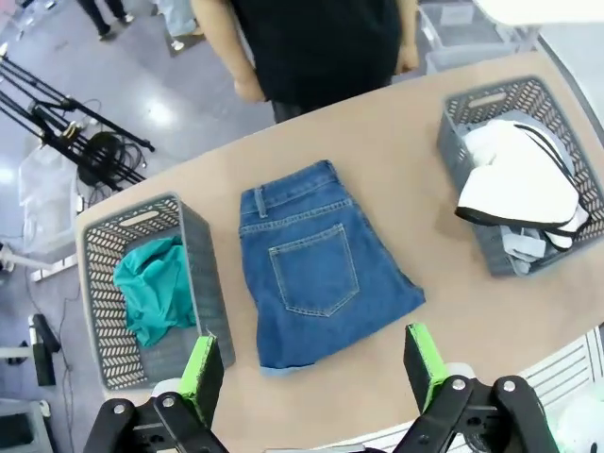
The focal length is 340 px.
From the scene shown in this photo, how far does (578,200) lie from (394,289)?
0.321m

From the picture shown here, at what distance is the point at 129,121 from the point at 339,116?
66.76 inches

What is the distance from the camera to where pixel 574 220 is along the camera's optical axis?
0.382m

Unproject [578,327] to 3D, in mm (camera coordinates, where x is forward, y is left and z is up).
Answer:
(453, -505, -182)

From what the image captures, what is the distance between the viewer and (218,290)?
58.3cm

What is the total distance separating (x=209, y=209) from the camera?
0.634 metres

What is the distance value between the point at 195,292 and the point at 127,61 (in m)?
2.241

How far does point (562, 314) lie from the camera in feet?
1.532

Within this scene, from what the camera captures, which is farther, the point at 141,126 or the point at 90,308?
the point at 141,126

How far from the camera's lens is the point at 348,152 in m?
0.609

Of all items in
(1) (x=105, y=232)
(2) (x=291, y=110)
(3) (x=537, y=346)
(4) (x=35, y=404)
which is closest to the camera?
(3) (x=537, y=346)

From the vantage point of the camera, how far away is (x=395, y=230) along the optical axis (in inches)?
22.07

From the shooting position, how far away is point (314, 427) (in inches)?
19.98

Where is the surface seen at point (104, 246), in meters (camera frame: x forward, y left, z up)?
(0.584, 0.381, -0.036)

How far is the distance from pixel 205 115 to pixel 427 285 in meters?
1.563

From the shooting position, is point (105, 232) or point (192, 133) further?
point (192, 133)

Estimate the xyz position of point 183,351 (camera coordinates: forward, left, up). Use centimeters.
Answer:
(57.4, 21.6, -22.7)

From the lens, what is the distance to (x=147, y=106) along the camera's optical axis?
6.000ft

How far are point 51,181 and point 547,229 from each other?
2.389m

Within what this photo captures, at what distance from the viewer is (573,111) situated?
53.8 cm

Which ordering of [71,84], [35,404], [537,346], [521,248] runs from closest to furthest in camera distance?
[521,248]
[537,346]
[35,404]
[71,84]

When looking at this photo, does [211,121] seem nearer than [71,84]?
Yes

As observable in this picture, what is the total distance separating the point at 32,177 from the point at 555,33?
3.404 metres
